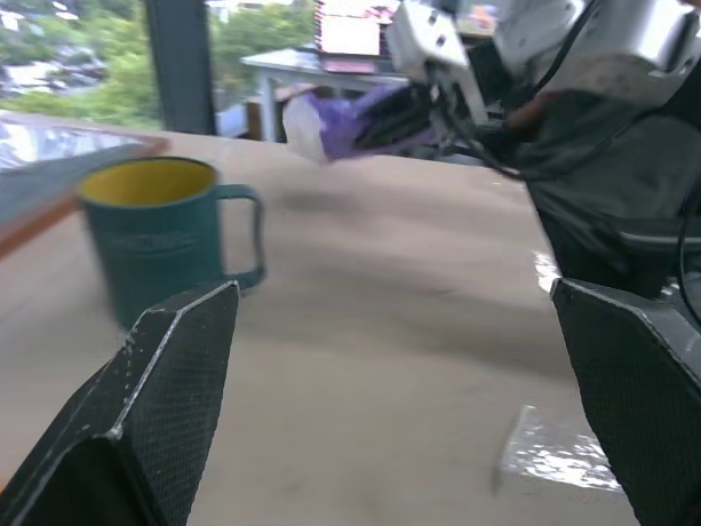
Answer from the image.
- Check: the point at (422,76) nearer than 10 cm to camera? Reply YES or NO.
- NO
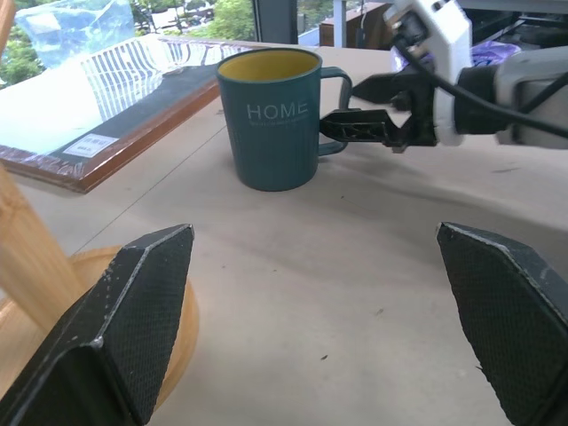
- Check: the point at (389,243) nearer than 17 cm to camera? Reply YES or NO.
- NO
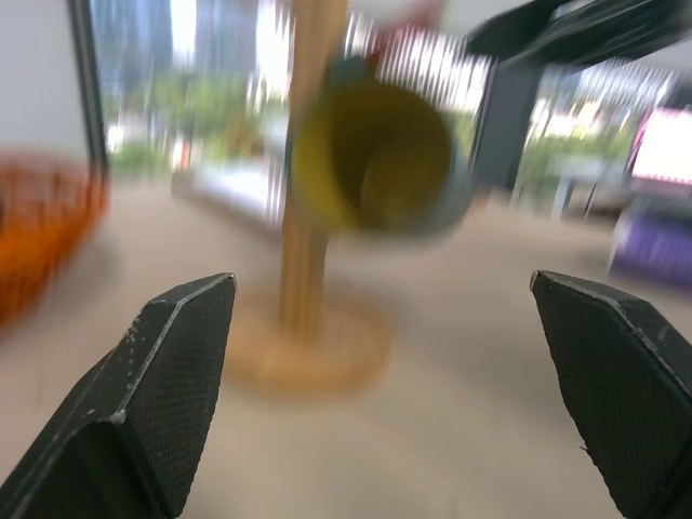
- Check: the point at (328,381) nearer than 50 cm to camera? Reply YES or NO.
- YES
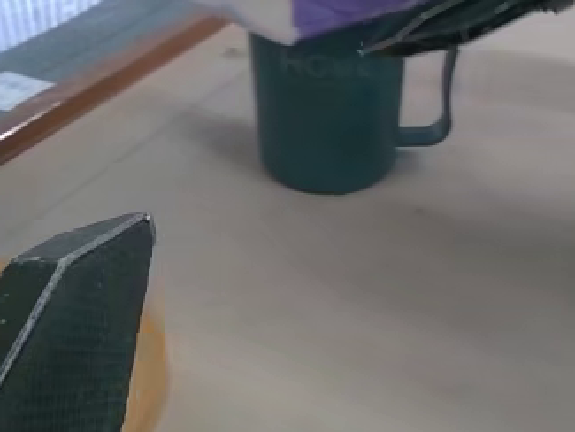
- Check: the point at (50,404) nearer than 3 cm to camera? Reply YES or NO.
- NO
